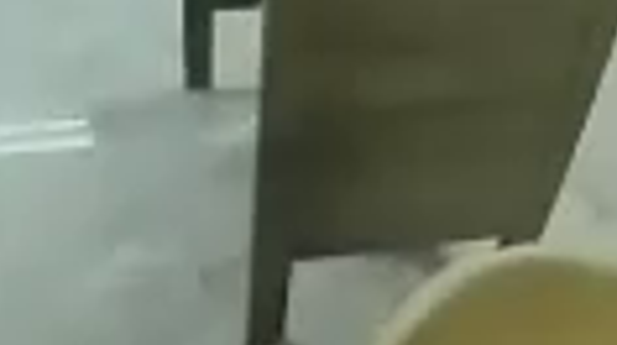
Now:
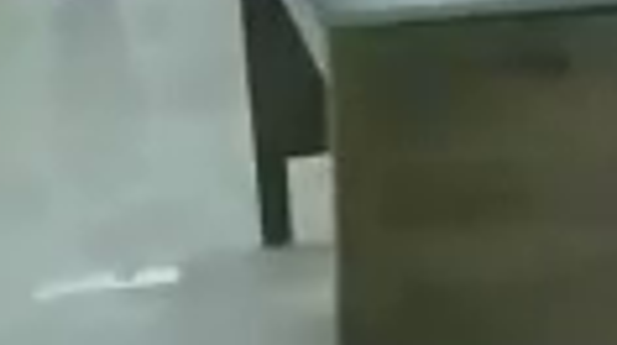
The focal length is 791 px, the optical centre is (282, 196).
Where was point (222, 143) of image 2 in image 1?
out of view
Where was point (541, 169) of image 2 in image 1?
[432, 11]
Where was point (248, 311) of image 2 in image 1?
[178, 141]
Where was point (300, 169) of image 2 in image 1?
[225, 21]
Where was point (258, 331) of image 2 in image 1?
[186, 160]
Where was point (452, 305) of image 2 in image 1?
[354, 117]
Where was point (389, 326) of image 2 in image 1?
[303, 131]
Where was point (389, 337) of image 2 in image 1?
[303, 140]
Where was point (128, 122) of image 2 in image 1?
out of view
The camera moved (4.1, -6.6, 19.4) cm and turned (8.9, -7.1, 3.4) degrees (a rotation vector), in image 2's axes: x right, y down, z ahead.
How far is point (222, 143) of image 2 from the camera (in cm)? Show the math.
Same point in image 1: out of view, so can't triangulate
Estimated depth ≈ 208.4 cm
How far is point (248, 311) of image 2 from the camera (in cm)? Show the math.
Same point in image 1: (178, 141)
Lens distortion: small
With the camera's turn undone = (178, 141) rotated by (-8.9, 7.1, -3.4) degrees = (277, 267)
Parallax in y = 267 - 311 = -44 px
Pixels from centre = 267 - 196 = 71 px
Depth = (focal length × move down - pixels from centre × move ahead) / parallax = (791 × (-6.6) - 71 × 19.4) / (-44) = (-5220.6 - 1377.4) / (-44) = -6598 / (-44) = 150.0 cm
